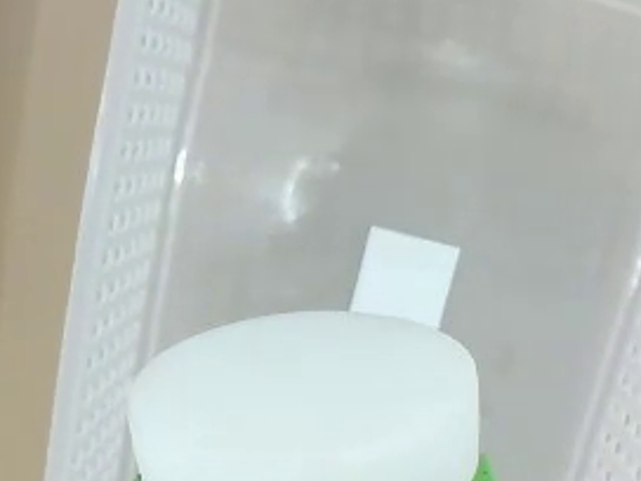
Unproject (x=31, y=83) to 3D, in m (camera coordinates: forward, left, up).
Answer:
(0.325, 0.114, 0.064)

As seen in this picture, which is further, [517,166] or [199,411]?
[517,166]

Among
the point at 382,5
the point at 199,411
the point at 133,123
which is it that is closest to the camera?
the point at 199,411

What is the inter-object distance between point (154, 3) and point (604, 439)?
23.6 centimetres

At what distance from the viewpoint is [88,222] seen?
25.7 centimetres

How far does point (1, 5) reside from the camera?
320 millimetres

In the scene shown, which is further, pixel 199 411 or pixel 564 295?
pixel 564 295

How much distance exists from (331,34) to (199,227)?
9.0 centimetres

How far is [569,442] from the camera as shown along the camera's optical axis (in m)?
0.339

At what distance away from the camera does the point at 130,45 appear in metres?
0.252

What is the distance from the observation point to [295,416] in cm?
11.8

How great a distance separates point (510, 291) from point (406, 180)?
0.060m

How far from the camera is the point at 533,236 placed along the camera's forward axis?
12.87 inches

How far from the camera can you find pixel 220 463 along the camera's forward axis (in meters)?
0.113

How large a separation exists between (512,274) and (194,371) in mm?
222

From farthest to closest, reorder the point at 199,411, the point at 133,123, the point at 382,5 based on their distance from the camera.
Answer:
the point at 382,5
the point at 133,123
the point at 199,411

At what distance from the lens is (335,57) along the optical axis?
1.046 ft

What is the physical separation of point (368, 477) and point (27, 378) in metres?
0.266

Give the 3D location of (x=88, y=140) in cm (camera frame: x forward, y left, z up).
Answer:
(32.7, 9.1, 4.0)

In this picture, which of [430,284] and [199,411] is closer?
[199,411]

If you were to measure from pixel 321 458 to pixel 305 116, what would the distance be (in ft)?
0.736

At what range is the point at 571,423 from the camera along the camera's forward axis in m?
0.338

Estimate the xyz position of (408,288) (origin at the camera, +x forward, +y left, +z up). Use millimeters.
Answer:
(331, -34, -19)
